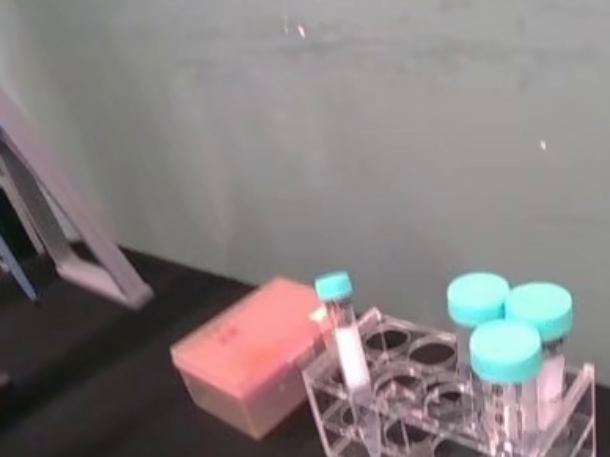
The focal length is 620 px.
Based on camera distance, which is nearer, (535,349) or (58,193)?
(535,349)

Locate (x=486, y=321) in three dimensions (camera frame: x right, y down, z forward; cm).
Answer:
(9.5, 4.8, 31.3)

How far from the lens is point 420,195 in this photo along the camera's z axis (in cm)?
79.8

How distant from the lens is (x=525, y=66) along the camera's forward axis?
0.622 meters

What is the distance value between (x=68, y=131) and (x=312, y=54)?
0.783 meters

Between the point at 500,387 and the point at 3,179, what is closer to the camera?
the point at 500,387

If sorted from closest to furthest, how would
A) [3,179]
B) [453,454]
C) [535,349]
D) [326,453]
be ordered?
[535,349] → [453,454] → [326,453] → [3,179]

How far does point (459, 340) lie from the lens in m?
0.334

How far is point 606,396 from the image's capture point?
38.7 centimetres

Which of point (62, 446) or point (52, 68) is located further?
point (52, 68)

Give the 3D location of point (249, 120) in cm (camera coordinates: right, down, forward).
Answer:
(-8.2, -16.4, 96.3)

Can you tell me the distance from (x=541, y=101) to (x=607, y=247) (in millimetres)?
176

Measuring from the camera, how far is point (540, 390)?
300 mm

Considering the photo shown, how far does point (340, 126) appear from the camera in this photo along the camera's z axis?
2.753ft

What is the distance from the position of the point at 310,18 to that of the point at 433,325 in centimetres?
45.9

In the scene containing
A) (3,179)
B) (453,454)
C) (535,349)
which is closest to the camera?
(535,349)

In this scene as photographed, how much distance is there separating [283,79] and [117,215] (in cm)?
72.2

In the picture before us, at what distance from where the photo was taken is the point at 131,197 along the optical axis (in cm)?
135.3

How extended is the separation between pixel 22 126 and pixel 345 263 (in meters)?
0.509

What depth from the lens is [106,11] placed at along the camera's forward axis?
1.086 m

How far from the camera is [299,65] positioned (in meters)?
0.837

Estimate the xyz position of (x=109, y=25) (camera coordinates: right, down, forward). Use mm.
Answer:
(-328, -343, 1103)

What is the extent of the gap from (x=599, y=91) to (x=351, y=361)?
395 mm
